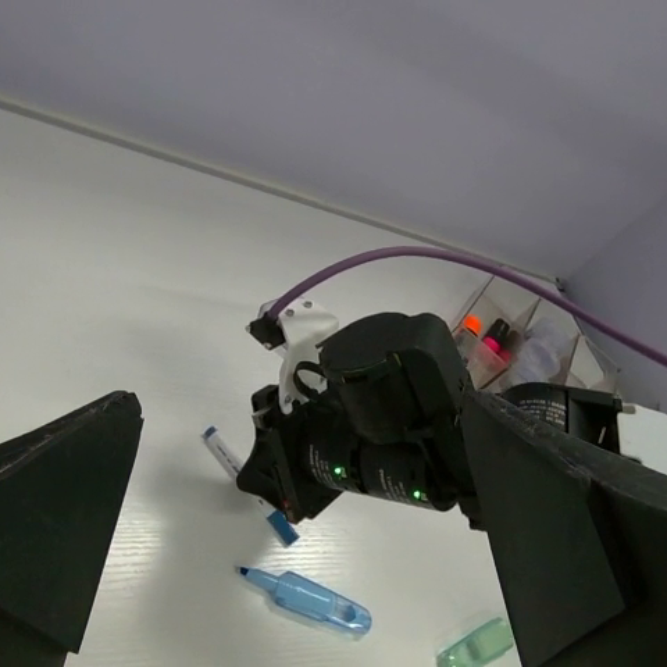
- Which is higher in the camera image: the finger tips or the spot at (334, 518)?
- The finger tips are higher in the camera image.
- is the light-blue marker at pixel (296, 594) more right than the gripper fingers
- Nope
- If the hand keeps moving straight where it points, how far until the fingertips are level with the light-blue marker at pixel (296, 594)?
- The light-blue marker at pixel (296, 594) is 0.032 m ahead.
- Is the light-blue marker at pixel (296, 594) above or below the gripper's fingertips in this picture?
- The light-blue marker at pixel (296, 594) appears below the gripper's fingertips in the picture.
